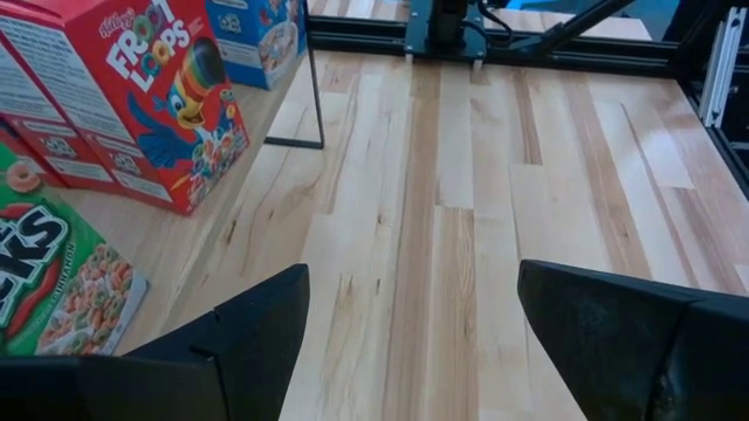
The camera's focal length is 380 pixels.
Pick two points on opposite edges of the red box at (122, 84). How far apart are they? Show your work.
Physical size ≈ 8.5 cm
Edge pixels: (72, 123), (207, 20)
Apparent size = √((207 − 72)² + (123 − 20)²) = 170 px
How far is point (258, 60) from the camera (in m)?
0.291
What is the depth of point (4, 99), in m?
0.184
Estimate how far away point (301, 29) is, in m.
0.335
